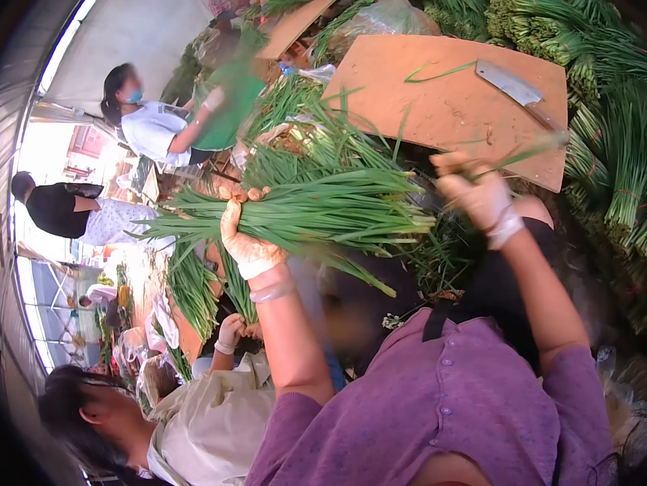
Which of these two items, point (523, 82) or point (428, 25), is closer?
point (523, 82)

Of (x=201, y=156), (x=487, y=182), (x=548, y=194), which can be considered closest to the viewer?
(x=487, y=182)

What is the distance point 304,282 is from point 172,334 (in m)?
0.810

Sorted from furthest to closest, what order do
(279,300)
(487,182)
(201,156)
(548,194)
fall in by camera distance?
(201,156) → (548,194) → (279,300) → (487,182)

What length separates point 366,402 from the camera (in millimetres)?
222

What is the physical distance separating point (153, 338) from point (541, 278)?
156.9 centimetres

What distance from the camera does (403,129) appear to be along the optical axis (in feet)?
1.691

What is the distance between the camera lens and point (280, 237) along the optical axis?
0.338m

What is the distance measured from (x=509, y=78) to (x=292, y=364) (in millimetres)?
753

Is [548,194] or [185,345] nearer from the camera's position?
[548,194]

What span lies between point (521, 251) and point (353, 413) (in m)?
0.266

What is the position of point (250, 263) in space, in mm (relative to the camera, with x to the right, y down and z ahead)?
(-98, 27, 326)

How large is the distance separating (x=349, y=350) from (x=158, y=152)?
3.694ft

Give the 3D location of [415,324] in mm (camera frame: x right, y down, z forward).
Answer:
(160, 145, 403)

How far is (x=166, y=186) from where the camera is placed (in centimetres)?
192.4

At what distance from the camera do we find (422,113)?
496 millimetres

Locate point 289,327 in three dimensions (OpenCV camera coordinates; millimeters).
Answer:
(-49, 118, 334)

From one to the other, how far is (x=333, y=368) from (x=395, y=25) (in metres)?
1.340

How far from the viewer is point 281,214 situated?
0.326 m

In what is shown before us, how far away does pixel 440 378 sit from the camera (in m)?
0.218

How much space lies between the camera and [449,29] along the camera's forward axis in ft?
2.561

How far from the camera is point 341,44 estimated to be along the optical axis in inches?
34.42
